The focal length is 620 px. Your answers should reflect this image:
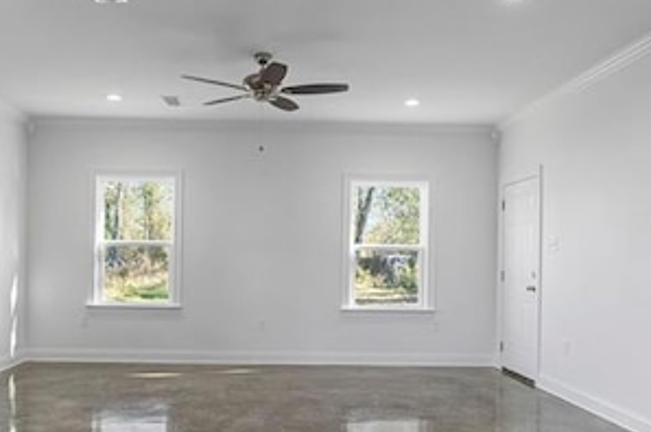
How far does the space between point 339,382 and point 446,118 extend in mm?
3170

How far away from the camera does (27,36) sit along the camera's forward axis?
435 centimetres

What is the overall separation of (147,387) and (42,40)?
123 inches

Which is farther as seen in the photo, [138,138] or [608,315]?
[138,138]

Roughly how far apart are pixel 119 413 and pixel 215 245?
2.80m

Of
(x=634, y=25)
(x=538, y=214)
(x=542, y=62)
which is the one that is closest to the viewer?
(x=634, y=25)

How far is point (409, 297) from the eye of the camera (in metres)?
7.39

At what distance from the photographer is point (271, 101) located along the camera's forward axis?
4.95 meters

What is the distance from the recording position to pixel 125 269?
708cm

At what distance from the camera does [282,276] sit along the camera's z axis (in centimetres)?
719

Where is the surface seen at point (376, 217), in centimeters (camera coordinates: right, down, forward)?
(58, 4, 744)

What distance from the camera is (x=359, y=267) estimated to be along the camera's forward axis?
7.36 metres

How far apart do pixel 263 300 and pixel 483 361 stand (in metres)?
2.69

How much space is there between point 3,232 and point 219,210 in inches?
92.0

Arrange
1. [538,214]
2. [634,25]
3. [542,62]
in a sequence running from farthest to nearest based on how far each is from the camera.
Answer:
1. [538,214]
2. [542,62]
3. [634,25]

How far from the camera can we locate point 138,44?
4.53 m

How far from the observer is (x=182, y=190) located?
7.12m

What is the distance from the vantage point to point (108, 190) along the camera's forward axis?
7128 mm

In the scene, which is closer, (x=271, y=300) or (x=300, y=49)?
(x=300, y=49)

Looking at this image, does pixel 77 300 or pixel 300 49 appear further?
pixel 77 300

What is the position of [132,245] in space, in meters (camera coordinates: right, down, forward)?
(-2.30, 0.36, 7.10)

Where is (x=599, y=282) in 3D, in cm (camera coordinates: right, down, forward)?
(220, 56, 515)

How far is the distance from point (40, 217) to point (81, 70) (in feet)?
8.20
